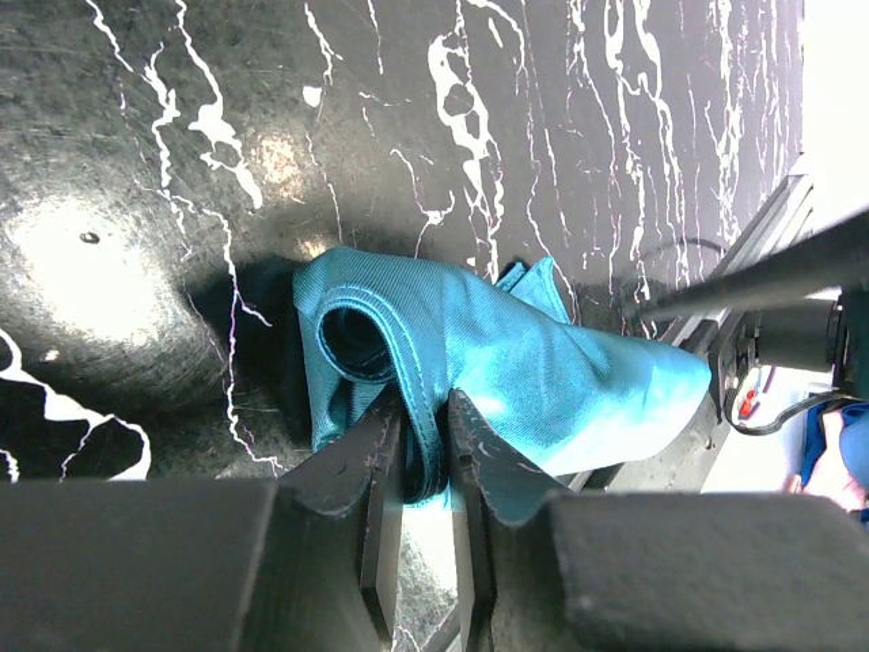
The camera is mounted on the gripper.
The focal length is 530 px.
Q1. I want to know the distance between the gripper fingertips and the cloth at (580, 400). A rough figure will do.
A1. 2 in.

